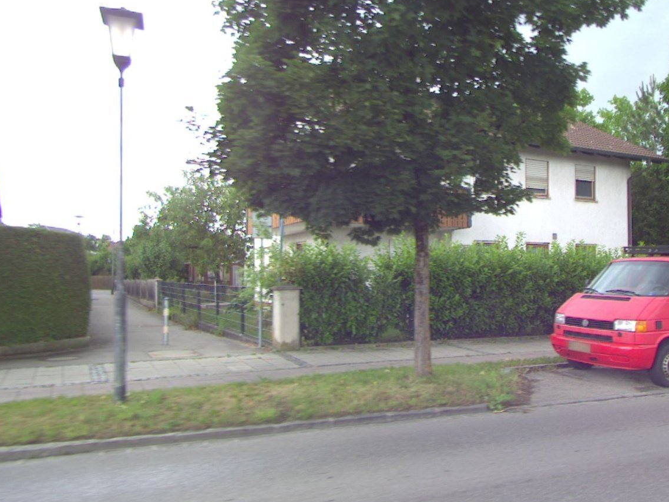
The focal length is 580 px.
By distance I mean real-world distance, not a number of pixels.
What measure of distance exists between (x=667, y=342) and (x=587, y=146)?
41.2 feet

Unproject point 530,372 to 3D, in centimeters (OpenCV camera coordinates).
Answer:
(302, 180, 868)

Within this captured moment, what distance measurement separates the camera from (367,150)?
6.47 m

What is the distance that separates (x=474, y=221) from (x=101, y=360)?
499 inches

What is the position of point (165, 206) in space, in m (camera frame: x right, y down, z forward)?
(-9.24, -2.38, 32.71)

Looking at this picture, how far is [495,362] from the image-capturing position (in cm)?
900

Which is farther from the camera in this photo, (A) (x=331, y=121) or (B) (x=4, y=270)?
(B) (x=4, y=270)

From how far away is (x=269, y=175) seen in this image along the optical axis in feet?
22.6

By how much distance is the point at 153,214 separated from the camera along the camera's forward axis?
32753 millimetres

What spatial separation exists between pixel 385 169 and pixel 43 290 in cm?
762

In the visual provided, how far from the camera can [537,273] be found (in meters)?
13.5

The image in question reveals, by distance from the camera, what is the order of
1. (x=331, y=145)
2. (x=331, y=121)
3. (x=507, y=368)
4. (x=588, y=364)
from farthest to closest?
(x=588, y=364), (x=507, y=368), (x=331, y=121), (x=331, y=145)

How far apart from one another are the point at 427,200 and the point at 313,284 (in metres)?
4.57

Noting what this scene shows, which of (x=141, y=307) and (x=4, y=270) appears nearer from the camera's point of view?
(x=4, y=270)

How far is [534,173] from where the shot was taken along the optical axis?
19.7 m

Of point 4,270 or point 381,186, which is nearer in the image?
point 381,186

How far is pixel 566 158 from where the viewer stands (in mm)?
20265

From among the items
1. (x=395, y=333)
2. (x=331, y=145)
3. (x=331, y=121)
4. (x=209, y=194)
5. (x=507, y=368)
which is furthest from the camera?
(x=209, y=194)

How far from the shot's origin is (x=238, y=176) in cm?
719

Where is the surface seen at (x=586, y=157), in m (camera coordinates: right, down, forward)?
(9.20, -3.27, 20.59)

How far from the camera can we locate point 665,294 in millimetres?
8138

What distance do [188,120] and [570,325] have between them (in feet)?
20.7

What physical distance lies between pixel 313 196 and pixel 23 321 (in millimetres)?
6969
